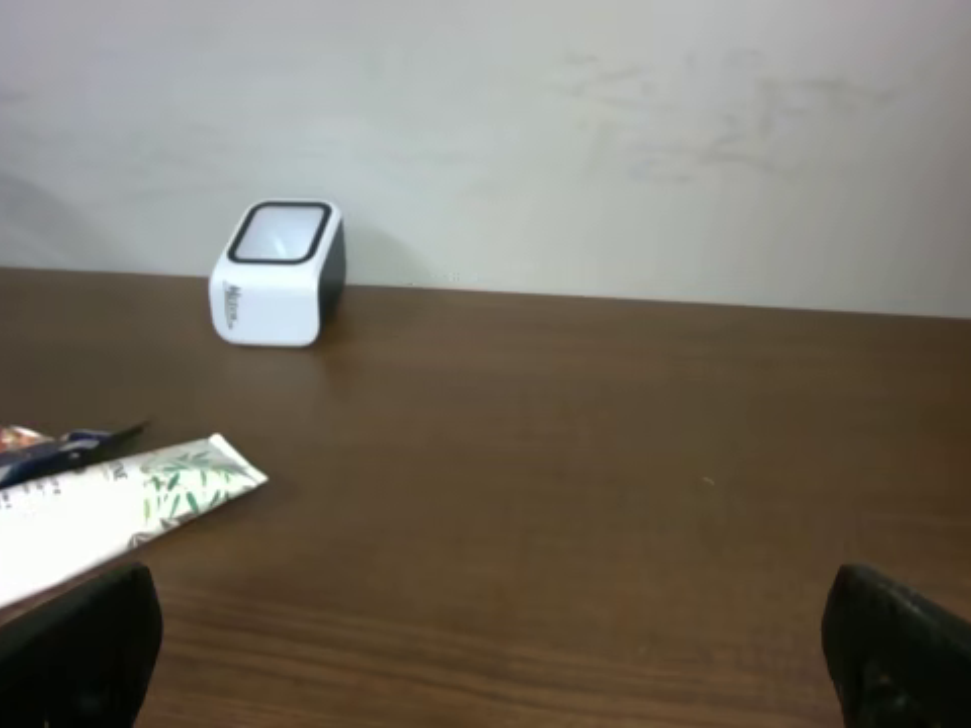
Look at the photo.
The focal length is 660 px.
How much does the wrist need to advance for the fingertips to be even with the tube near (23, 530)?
6.7 in.
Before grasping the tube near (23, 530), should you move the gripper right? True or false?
False.
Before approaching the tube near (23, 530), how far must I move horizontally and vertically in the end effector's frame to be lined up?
8.4 in to the left and 5.0 in down.
